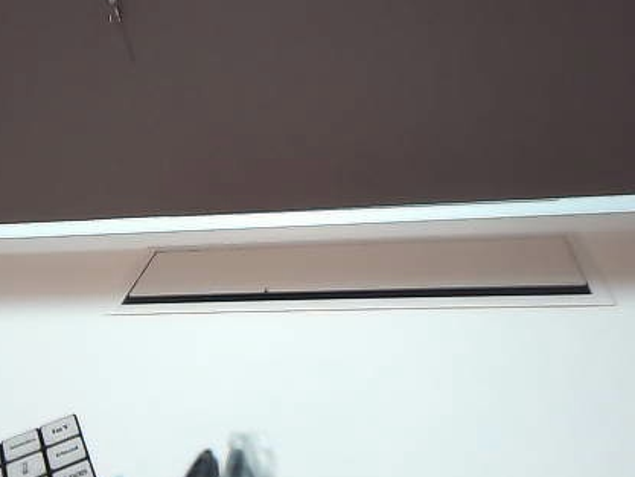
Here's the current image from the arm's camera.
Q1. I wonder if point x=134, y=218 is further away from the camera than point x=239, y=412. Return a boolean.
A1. true

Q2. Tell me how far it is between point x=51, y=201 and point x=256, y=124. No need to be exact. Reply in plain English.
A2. Approximately 228 millimeters.

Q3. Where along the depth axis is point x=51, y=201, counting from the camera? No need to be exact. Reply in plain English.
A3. The depth is 681 millimeters.

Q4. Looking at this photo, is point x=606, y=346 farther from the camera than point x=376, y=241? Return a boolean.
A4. false

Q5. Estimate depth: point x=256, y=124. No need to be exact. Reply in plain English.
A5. Looks like 622 millimeters.

